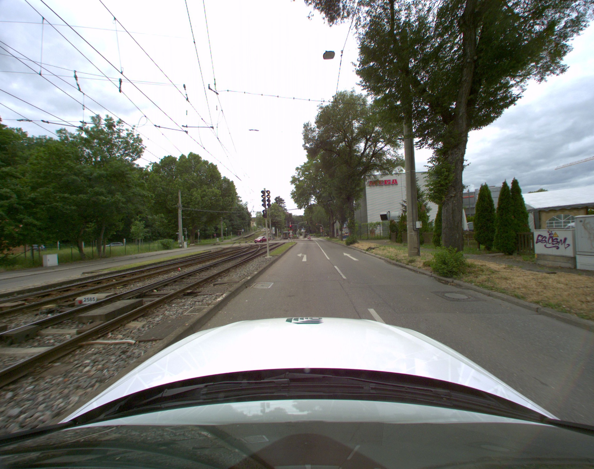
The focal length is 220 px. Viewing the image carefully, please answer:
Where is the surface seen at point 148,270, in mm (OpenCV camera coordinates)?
(-7991, 1932, 11605)

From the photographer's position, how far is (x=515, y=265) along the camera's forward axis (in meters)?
6.99

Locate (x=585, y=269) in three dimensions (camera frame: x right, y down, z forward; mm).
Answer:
(8322, 1061, 6503)

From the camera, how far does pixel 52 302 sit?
5.78 m

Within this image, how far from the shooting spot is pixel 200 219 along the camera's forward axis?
170 feet

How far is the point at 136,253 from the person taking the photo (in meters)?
29.2

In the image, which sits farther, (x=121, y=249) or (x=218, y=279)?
(x=121, y=249)

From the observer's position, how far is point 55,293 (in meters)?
7.09

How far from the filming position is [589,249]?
645cm

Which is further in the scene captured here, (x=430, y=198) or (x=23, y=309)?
(x=430, y=198)

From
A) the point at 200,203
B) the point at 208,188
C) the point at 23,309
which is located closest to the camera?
the point at 23,309

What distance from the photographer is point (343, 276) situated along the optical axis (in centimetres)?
785

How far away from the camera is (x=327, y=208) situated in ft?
168

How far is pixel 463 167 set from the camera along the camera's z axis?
24.8ft

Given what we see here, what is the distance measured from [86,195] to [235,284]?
21500 mm

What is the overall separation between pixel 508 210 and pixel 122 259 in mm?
30069

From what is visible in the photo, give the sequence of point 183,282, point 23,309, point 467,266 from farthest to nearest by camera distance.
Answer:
point 183,282, point 467,266, point 23,309

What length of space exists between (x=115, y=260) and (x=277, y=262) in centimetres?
1964

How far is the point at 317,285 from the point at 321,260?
6.41 meters

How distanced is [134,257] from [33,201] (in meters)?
9.12

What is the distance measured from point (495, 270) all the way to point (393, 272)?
2.95m

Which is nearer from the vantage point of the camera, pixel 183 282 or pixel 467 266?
pixel 467 266

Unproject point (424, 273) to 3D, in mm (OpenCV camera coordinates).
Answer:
(4441, 1437, 8019)
